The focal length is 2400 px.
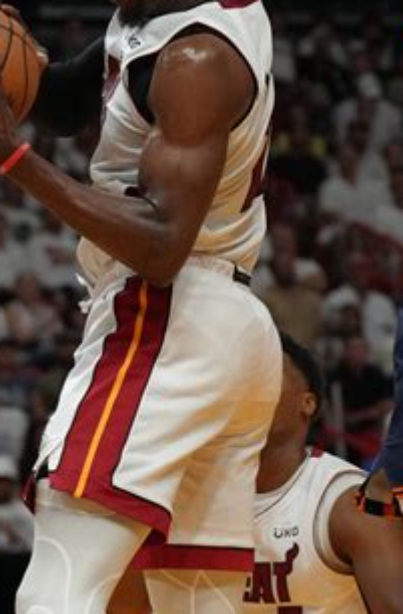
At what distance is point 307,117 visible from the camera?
72.7 ft

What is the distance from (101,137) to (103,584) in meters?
1.19

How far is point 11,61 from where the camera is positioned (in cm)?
594

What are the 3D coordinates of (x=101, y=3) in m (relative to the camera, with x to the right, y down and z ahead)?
(-0.96, -2.91, 23.13)

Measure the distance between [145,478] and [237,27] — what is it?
1170 millimetres

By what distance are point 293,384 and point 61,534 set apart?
1598 mm

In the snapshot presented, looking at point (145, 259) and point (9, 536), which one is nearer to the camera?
point (145, 259)

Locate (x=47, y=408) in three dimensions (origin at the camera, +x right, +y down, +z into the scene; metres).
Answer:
(-1.01, 0.66, 15.77)

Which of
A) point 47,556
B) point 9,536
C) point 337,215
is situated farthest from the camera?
point 337,215

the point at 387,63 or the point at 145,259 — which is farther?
the point at 387,63

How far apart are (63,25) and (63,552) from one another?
1755cm

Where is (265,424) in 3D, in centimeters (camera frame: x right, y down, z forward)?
(17, 30, 619)

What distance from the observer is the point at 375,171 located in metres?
21.4

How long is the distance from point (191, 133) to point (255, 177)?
0.39 metres

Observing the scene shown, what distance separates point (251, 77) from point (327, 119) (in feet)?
54.3

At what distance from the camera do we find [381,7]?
24624mm

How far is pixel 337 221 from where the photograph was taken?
20.5 m

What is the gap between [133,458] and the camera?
226 inches

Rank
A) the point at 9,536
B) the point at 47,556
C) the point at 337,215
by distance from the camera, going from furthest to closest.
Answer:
the point at 337,215, the point at 9,536, the point at 47,556

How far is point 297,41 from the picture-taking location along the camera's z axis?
23975mm

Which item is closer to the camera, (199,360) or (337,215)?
(199,360)

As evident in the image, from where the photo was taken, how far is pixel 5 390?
16754 millimetres

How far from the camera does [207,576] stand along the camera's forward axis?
6038mm
